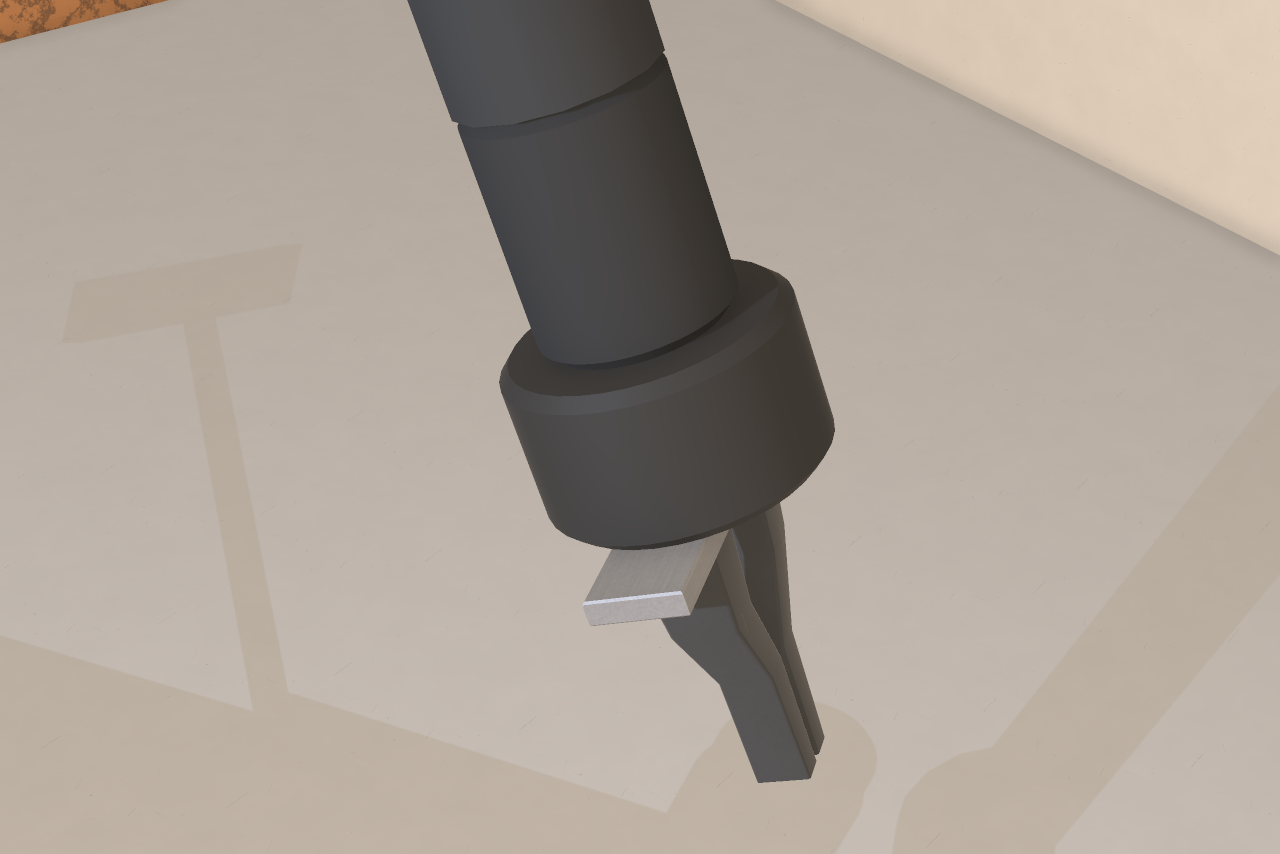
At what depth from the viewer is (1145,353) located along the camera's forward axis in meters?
3.15

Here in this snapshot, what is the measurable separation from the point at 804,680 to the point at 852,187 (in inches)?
121.29

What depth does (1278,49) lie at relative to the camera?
3258 mm

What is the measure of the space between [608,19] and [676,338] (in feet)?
0.22

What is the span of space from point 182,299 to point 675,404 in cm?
287.2

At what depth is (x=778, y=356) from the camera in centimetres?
45.3

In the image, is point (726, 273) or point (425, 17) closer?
point (425, 17)

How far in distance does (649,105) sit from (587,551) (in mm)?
2319

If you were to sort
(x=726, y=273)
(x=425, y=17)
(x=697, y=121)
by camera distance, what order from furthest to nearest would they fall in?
(x=697, y=121) → (x=726, y=273) → (x=425, y=17)

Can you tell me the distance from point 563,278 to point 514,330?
273.5 centimetres

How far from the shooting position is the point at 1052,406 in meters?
3.03

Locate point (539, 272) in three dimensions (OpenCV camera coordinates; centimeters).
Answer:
(-2.0, -3.1, 44.6)

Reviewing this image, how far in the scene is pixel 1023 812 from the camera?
7.787ft

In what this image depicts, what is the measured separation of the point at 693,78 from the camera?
3.88 metres

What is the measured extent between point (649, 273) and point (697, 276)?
0.038 ft

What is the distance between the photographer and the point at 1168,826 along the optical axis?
2359mm

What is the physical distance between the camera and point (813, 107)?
3787 millimetres

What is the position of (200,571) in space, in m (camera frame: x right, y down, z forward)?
(-0.534, 0.176, 2.697)

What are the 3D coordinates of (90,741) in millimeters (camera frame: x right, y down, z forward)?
(-605, 346, 2443)

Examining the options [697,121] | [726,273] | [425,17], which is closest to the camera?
[425,17]

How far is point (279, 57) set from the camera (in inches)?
154.36

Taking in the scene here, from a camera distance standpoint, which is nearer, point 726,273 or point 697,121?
point 726,273
